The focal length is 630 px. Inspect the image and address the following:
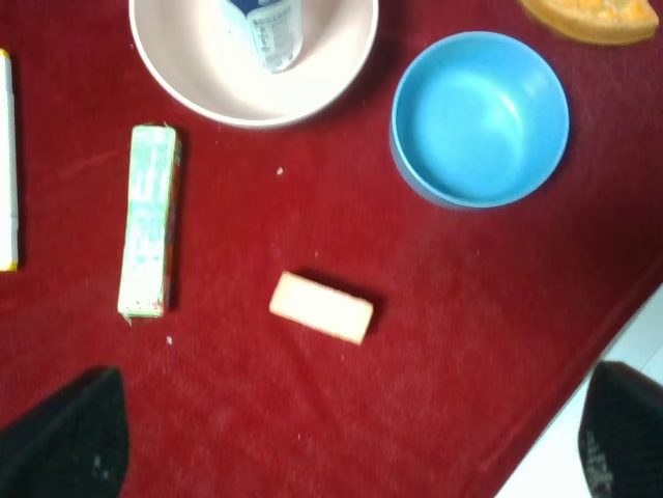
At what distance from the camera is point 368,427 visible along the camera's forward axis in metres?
0.445

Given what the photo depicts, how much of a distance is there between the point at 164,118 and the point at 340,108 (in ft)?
0.416

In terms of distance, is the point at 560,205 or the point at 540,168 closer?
the point at 540,168

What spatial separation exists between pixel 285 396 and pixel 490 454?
5.92 inches

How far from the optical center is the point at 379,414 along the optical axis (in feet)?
1.463

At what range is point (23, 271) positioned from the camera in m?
0.440

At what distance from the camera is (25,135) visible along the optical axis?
44.7cm

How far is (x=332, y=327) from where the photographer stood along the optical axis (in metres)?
0.417

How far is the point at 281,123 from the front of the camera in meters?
0.382

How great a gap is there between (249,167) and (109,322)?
14.6cm

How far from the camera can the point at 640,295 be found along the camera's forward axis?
1.515 feet

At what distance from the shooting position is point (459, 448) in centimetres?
44.7

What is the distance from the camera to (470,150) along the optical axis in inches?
18.19

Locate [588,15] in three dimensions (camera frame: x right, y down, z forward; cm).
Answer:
(18.1, -16.2, 44.7)

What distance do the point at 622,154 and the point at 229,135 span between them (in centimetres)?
28.9

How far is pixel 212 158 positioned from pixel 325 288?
0.127 metres

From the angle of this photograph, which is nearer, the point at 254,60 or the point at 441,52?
the point at 441,52

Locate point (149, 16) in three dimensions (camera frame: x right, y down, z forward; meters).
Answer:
(-0.115, -0.147, 0.406)

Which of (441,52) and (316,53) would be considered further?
(316,53)

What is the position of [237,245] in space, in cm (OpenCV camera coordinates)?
(-6.6, -0.1, 45.0)

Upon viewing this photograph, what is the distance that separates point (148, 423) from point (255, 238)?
14.7 centimetres
